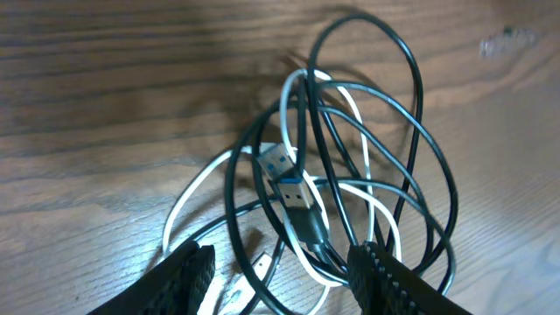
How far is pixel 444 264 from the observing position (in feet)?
0.822

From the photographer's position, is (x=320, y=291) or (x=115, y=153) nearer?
(x=115, y=153)

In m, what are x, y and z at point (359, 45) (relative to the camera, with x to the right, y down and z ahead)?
(0.054, -0.079, 0.198)

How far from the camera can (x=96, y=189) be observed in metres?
0.141

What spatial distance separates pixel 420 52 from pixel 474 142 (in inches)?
3.97

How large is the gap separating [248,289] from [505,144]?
0.274m

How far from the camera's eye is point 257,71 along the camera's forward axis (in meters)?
0.170

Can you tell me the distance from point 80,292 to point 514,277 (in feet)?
1.261

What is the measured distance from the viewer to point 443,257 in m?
0.249

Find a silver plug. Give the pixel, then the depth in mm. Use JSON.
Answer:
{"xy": [281, 162], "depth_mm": 133}

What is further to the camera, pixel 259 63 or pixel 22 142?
pixel 259 63

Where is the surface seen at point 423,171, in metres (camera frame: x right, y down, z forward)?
(0.115, 0.011, 0.231)

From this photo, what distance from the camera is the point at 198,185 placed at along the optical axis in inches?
6.34

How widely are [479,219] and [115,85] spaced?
0.312 metres

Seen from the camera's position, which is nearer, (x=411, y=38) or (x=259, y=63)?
(x=259, y=63)

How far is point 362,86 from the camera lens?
0.633ft

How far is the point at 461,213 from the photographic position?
255 mm

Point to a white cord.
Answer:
(182, 201)

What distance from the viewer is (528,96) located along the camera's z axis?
0.927ft
